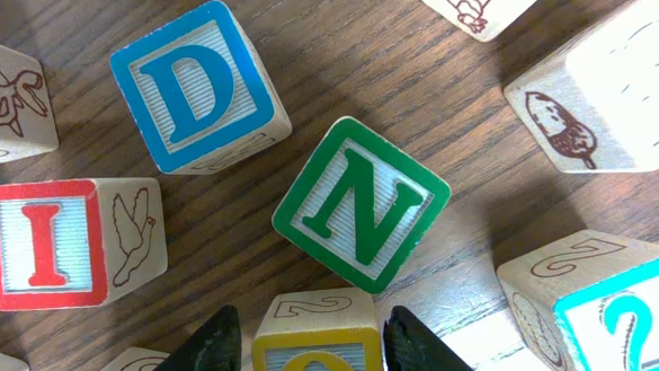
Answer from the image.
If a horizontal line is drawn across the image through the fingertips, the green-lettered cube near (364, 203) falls above it.
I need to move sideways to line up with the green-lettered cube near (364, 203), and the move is 0.5 in to the right.
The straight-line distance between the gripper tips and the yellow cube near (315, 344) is 0.6 in.
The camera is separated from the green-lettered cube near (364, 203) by 3.1 in.
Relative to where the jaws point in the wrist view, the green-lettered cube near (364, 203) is 1.4 in up.
